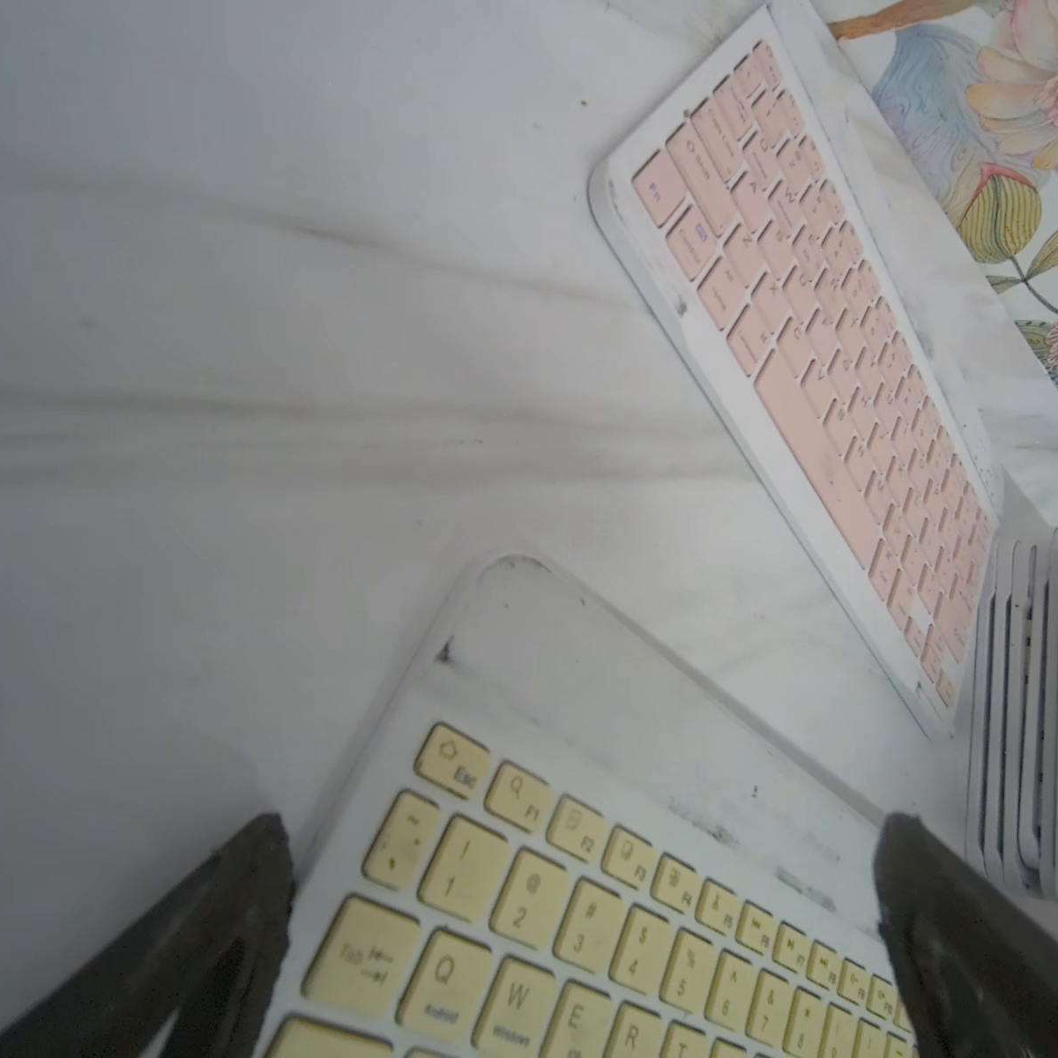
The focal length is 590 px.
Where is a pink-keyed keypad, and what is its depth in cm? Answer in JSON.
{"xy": [746, 204], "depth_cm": 19.3}
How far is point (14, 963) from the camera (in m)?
0.078
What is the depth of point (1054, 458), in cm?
39.2
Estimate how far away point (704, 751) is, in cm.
16.1
